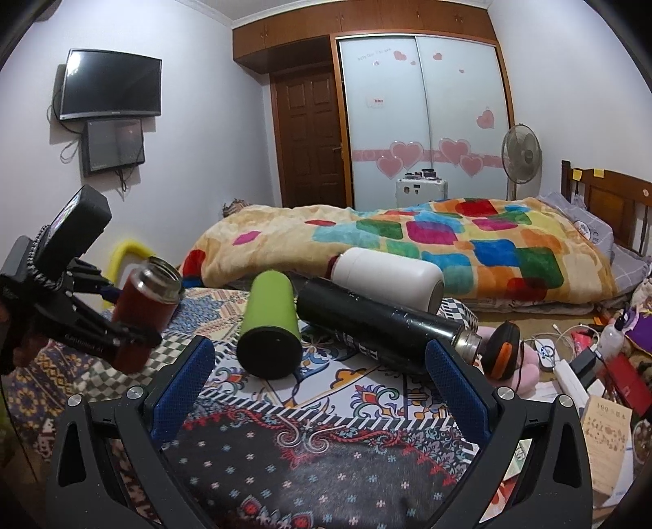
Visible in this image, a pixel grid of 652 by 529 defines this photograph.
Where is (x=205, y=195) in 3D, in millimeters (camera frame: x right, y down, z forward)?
(-889, -586, 1773)

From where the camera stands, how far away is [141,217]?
119.6cm

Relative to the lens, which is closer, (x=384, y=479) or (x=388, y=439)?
(x=384, y=479)

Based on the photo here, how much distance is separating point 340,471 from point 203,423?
127 millimetres

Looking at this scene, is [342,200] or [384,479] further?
[342,200]

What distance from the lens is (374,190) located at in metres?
2.068

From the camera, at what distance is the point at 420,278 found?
25.8cm

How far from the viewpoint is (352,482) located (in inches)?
5.03

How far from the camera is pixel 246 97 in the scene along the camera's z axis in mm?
2141

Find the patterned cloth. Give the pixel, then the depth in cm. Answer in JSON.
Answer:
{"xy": [285, 460], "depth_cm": 14.8}

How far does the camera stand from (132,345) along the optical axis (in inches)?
7.25

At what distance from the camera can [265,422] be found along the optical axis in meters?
0.184

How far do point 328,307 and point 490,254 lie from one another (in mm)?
578

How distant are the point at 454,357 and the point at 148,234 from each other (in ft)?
5.324

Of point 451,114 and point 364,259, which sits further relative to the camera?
point 451,114

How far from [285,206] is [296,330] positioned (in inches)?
114.06

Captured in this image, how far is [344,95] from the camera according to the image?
5.797 feet

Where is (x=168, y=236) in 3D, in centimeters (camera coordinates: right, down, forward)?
(-98.8, -22.1, 143.3)
